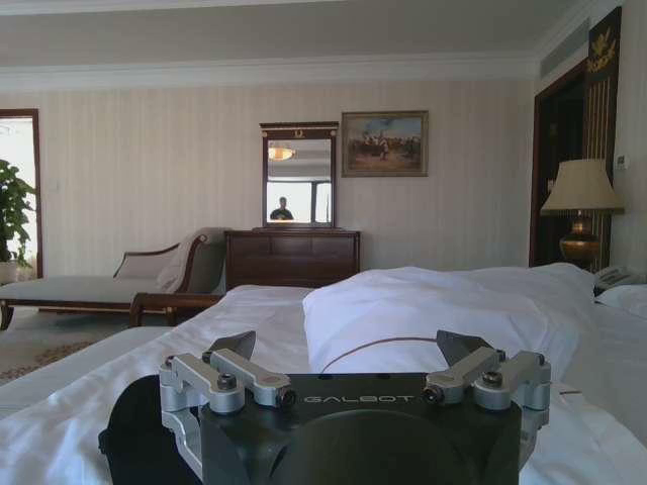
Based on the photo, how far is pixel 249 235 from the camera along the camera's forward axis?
3417 mm

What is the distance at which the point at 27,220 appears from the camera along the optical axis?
4.625m

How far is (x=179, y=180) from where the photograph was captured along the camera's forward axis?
3940 millimetres

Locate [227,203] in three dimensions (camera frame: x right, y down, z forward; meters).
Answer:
(-0.944, -0.431, 3.912)

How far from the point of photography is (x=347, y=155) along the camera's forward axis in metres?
3.774

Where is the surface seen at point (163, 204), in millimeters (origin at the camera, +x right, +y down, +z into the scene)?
(-1604, -428, 3967)

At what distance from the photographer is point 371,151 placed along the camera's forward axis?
375.0 cm

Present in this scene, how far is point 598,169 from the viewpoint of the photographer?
2.301m

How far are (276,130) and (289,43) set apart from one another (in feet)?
2.462

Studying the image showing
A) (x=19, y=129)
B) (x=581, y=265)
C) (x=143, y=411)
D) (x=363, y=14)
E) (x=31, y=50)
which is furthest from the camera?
(x=19, y=129)

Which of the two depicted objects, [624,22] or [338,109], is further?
[338,109]

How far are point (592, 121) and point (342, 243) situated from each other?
1962 millimetres

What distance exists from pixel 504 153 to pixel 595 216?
49.38 inches

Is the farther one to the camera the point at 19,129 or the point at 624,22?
the point at 19,129

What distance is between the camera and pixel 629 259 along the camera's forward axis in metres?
2.278

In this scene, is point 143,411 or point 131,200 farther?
point 131,200

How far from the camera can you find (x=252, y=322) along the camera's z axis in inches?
48.56

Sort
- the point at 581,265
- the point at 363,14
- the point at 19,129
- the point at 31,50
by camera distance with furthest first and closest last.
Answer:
the point at 19,129
the point at 31,50
the point at 363,14
the point at 581,265

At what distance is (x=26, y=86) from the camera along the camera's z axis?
400.7 cm

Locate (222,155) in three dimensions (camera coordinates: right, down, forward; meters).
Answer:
(-0.989, -0.903, 3.890)

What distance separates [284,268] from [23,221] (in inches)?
138.19

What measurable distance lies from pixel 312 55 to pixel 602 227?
8.965ft

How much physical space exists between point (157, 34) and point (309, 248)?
2.168 metres
